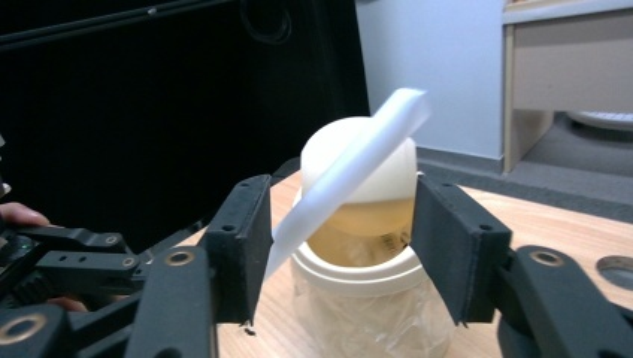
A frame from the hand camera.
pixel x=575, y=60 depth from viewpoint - 1.165 metres
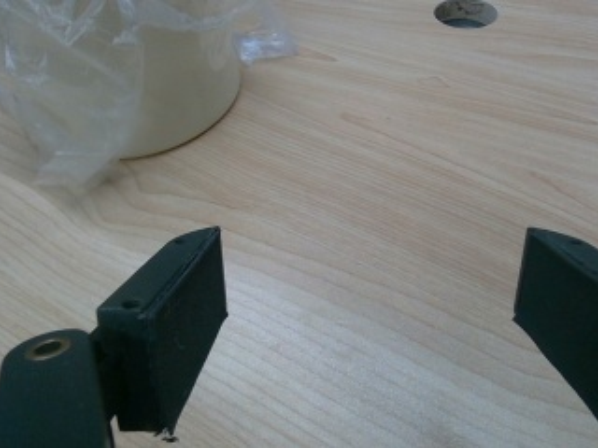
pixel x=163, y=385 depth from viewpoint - 0.071 metres
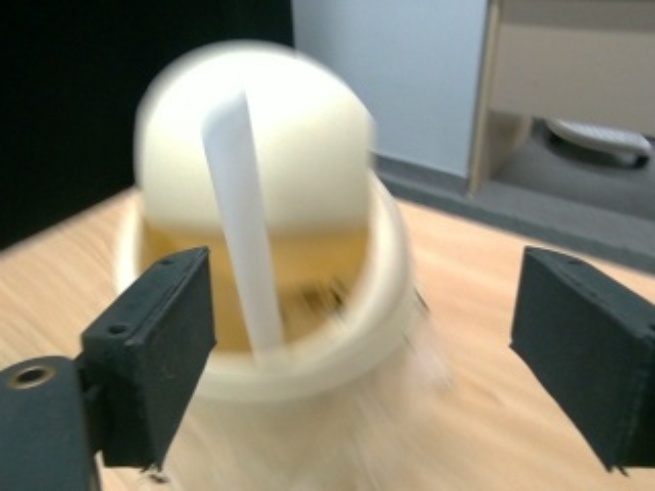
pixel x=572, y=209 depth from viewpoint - 1.508 metres
